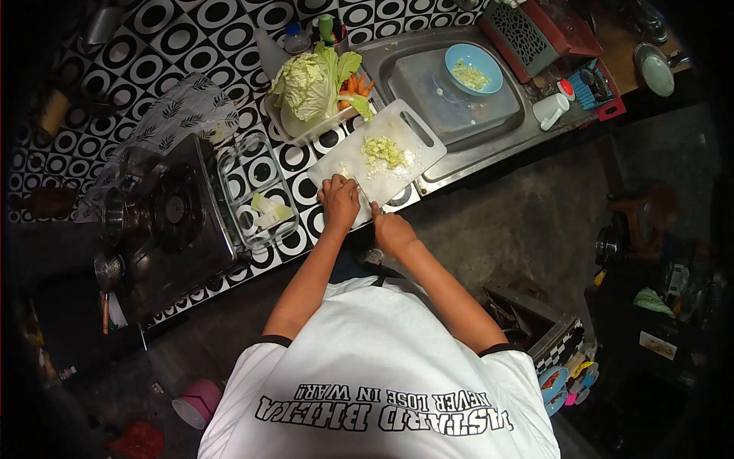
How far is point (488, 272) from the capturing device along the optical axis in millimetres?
1417

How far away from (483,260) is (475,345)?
1255 millimetres

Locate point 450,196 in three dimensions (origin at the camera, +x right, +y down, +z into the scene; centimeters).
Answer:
(50.9, -21.1, 138.9)

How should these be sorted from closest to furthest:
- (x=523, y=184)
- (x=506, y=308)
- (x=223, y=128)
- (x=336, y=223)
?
1. (x=336, y=223)
2. (x=223, y=128)
3. (x=506, y=308)
4. (x=523, y=184)

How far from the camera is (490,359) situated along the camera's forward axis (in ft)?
0.882

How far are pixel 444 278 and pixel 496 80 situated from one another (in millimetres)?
602

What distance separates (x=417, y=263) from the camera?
40.0 centimetres

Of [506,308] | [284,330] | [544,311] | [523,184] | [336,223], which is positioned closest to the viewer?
[284,330]

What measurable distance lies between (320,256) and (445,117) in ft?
1.545

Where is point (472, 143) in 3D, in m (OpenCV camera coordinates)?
(0.302, -0.250, 0.600)

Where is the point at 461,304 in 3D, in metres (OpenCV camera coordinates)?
(0.151, 0.119, 0.345)

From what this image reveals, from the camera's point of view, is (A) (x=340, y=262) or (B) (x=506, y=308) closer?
(A) (x=340, y=262)

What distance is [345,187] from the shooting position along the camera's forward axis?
51.9cm

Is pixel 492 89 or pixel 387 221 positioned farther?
pixel 492 89

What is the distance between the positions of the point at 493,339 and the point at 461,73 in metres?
0.653

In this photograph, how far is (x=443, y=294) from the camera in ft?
1.189

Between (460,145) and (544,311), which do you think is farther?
(544,311)

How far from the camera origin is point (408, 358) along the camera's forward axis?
0.278 m

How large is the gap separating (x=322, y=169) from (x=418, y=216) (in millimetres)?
914

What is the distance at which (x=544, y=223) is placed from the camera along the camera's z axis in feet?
4.699

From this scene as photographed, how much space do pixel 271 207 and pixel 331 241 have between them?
0.219m

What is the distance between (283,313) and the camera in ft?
1.147

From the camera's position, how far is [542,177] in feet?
4.530
